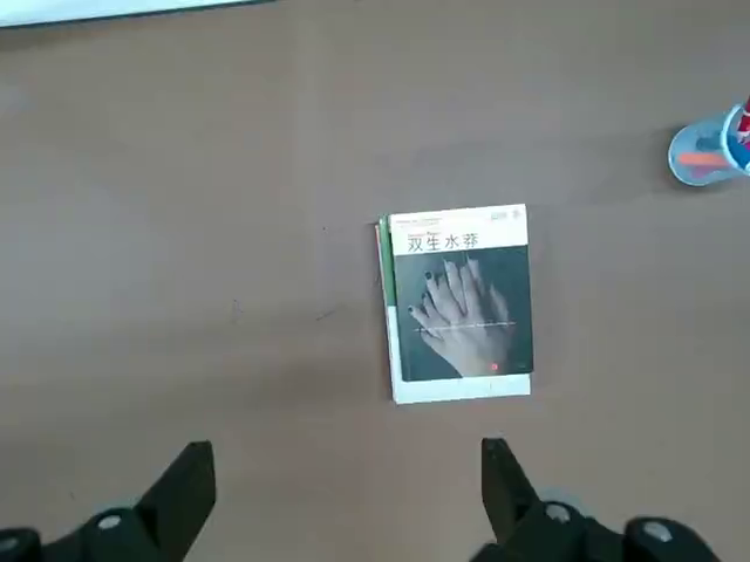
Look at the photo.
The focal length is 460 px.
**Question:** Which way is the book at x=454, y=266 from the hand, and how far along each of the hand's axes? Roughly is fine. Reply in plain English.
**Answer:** 4 inches to the right, 1 inch up and 16 inches forward in the gripper frame.

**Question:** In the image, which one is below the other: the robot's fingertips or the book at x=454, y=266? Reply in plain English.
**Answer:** In the image, the robot's fingertips are below the book at x=454, y=266.

